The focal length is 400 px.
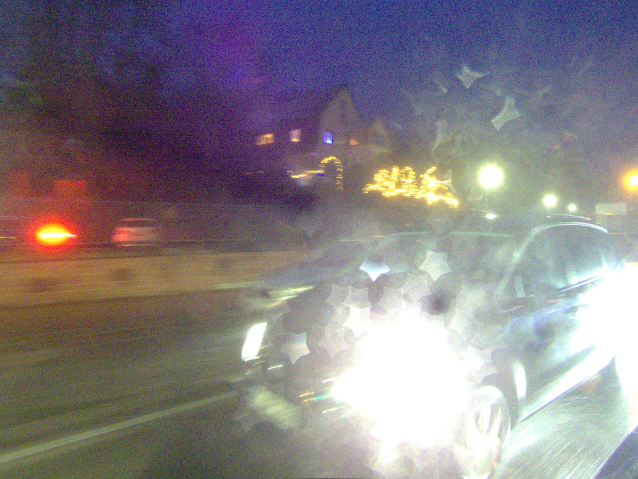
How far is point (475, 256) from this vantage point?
5.18 m

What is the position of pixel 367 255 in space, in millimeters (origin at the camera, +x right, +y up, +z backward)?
(488, -152, -3942)

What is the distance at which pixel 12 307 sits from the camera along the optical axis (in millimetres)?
7574

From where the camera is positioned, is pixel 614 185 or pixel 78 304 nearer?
pixel 78 304

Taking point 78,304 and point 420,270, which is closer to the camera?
point 420,270

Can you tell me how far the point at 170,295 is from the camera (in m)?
9.21

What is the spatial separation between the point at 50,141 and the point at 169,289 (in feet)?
53.8

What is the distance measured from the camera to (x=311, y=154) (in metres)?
29.5

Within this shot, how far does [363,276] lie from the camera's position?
154 inches

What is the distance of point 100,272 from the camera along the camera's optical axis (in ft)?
28.0

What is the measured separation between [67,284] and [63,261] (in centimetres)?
45

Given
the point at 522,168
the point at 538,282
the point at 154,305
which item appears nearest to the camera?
the point at 538,282

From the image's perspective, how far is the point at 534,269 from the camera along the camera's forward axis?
12.0 feet

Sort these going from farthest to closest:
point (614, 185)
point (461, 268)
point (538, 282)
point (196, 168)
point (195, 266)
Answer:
1. point (614, 185)
2. point (196, 168)
3. point (195, 266)
4. point (461, 268)
5. point (538, 282)

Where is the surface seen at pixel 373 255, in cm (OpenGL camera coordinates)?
(55, -15, -393)

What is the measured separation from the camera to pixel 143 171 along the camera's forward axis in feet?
105

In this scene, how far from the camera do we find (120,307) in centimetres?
800

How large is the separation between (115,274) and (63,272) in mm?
945

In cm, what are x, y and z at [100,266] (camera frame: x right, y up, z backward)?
(-465, -55, -854)

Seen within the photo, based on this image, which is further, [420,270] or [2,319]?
[2,319]

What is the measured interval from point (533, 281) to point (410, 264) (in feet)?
4.55

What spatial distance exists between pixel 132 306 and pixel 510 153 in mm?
76692

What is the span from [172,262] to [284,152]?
1719 cm
